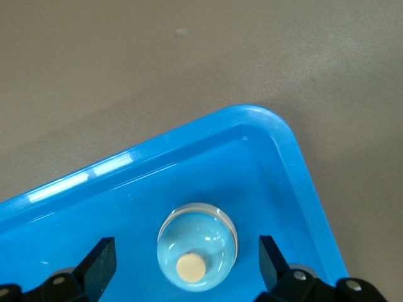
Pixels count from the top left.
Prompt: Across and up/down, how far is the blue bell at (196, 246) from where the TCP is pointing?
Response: Move 0.6 centimetres right and 0.5 centimetres down to align with the blue bell at (196, 246).

